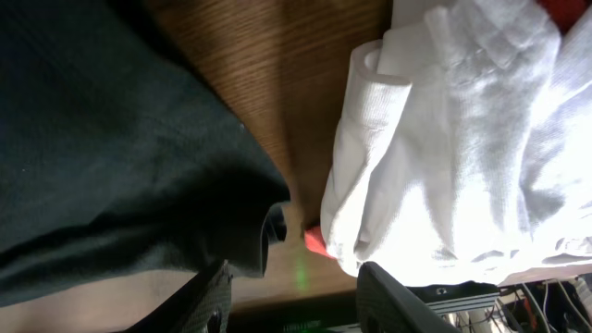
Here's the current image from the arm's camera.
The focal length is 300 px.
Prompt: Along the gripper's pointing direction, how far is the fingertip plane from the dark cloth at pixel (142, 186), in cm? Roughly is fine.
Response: 6

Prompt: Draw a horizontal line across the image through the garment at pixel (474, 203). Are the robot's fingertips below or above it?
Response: below

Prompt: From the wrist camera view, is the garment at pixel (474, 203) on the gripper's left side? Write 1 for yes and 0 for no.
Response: 0

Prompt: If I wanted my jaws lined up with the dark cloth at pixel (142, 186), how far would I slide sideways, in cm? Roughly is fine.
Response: 7 left

